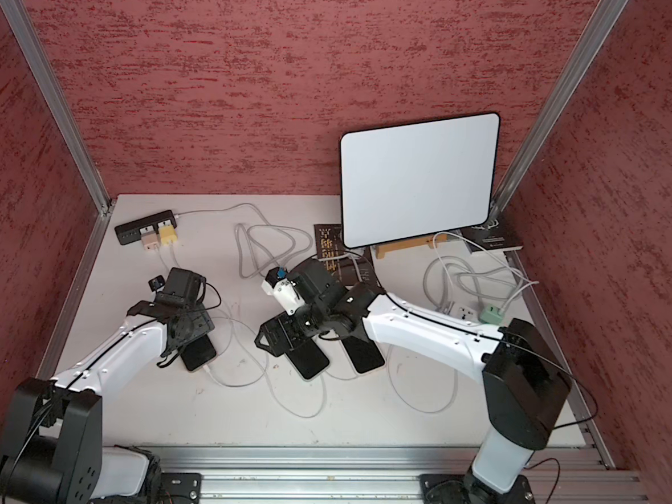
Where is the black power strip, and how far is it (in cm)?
(129, 232), 111.8 cm
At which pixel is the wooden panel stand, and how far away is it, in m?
(430, 241), 1.077 m
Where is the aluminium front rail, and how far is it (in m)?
(256, 487), 0.764 m
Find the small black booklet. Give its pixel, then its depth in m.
(497, 235), 1.151 m
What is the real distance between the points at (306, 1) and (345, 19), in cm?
8.8
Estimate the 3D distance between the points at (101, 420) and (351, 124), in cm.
87.1
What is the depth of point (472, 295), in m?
1.042
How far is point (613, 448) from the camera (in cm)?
83.8
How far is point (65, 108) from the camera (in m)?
1.009
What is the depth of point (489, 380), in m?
0.460
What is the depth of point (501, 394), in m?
0.459
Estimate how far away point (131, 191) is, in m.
1.253
